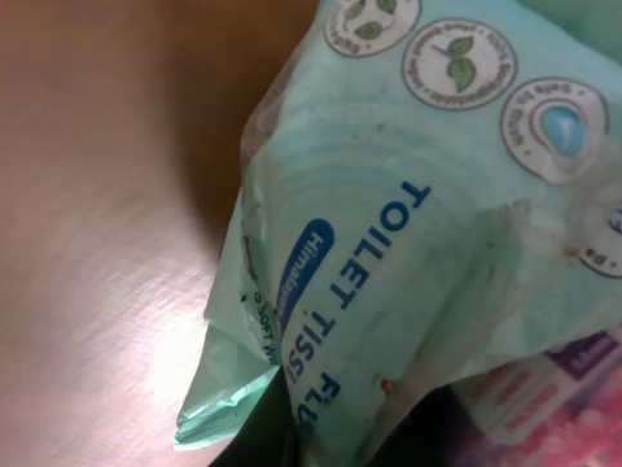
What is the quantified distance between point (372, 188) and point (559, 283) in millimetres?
31

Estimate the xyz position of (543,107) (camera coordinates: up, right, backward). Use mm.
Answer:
(19, 35, -61)

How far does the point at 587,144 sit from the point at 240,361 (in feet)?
0.28

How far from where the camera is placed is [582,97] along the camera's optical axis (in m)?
0.06

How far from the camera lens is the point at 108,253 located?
0.10 metres

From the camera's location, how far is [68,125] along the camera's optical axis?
0.305ft

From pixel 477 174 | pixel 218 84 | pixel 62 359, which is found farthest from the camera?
pixel 62 359

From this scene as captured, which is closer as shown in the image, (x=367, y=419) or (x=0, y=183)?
(x=367, y=419)

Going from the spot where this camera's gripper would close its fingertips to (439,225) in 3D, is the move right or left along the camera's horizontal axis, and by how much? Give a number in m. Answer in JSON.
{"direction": "right", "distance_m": 0.017}

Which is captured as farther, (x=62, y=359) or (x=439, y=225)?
(x=62, y=359)

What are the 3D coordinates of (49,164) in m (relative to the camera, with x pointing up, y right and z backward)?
(0.016, -0.059, -0.096)

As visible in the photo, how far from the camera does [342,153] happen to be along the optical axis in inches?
2.55

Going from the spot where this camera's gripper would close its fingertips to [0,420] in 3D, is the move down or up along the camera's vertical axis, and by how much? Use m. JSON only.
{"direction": "down", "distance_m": 0.019}

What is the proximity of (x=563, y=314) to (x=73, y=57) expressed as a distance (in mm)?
103

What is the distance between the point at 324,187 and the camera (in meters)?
0.07

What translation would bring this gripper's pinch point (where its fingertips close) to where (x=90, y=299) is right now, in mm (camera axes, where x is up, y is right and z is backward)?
(17, -58, -13)

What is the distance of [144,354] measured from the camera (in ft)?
0.38

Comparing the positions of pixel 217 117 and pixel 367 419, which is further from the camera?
pixel 217 117

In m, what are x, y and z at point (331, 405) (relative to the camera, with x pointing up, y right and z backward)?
(-0.027, 0.003, -0.066)

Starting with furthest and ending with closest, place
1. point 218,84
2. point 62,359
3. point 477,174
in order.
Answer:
point 62,359
point 218,84
point 477,174

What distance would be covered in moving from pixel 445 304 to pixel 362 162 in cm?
2.6

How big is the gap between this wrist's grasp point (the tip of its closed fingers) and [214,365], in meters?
0.03

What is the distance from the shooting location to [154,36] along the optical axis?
0.09 metres

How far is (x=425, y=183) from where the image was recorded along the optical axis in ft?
0.20

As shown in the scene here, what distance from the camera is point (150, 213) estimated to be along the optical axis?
10.1 cm
